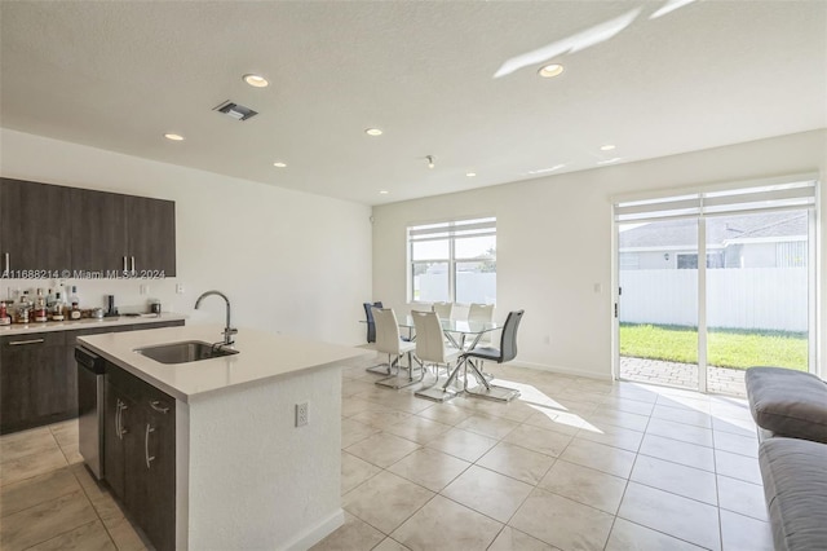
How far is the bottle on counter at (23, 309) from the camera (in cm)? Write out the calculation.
Edge pixels: (23, 291), (22, 324)
Real size ≈ 30.4 cm
Apparent size = √((23 - 22)² + (324 - 291)²) = 33 px
Focal length ≈ 370 px
Depth = focal length × real size / apparent size = 370 × 30.4 / 33 = 340.8 cm
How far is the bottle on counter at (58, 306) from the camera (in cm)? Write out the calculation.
Edge pixels: (57, 291), (57, 321)
Real size ≈ 28.8 cm
Apparent size = 321 - 291 = 30 px
Depth = focal length × real size / apparent size = 370 × 28.8 / 30 = 355.2 cm
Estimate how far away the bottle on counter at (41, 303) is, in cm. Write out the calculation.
Edge pixels: (40, 288), (40, 322)
Real size ≈ 32.2 cm
Apparent size = 322 - 288 = 34 px
Depth = focal length × real size / apparent size = 370 × 32.2 / 34 = 350.4 cm
